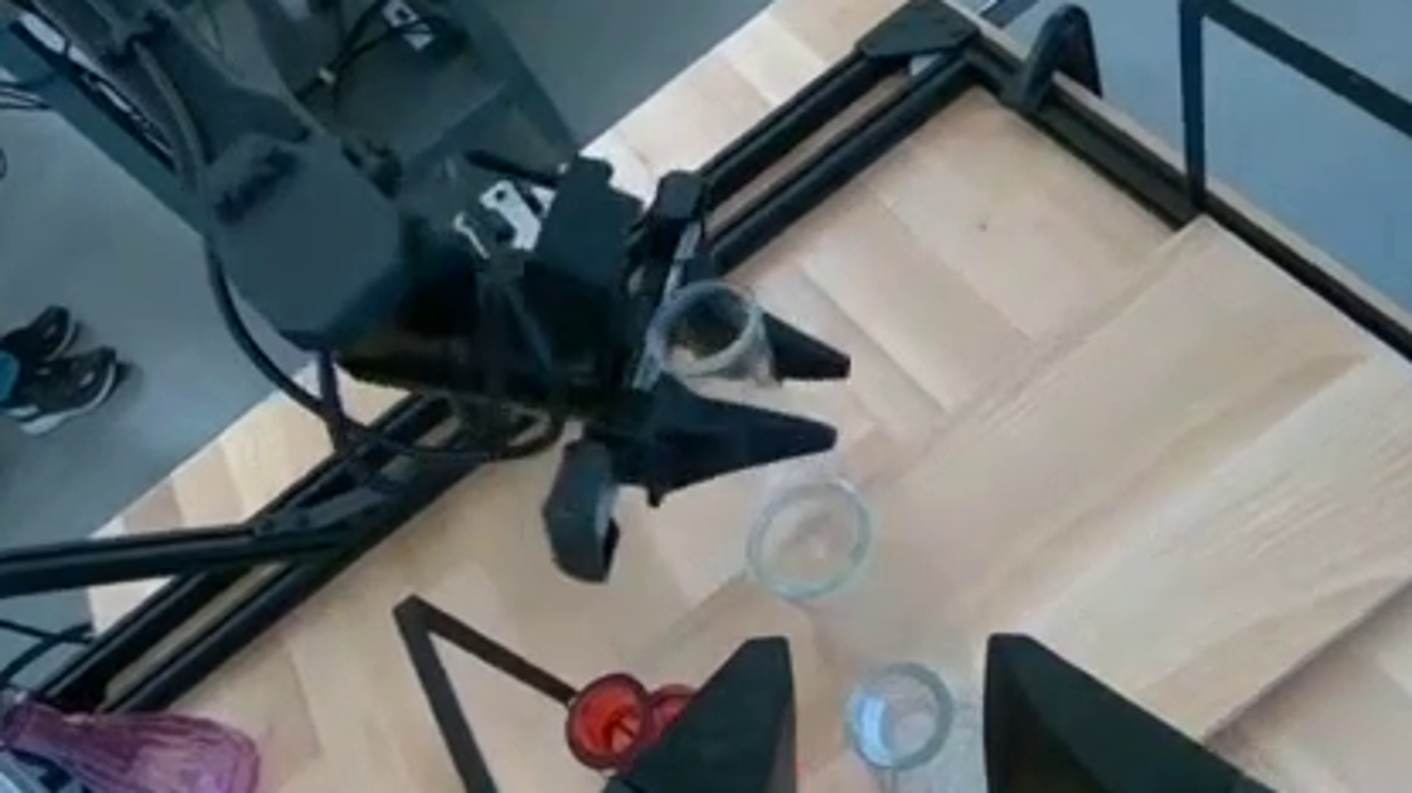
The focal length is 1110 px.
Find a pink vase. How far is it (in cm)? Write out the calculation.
Location: (168, 767)
Edges: (1, 744), (252, 786)
Span in the image = sqrt((252 - 1)^2 + (786 - 744)^2) = 254 px
Actual span ≈ 13.5 cm
Distance = focal length * actual span / span in the image = 1110 * 13.5 / 254 = 59.0 cm
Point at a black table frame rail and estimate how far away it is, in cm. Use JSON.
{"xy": [923, 56], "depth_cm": 72.8}
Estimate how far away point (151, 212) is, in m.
2.49
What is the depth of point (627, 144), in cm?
81.1
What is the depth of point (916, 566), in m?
0.52
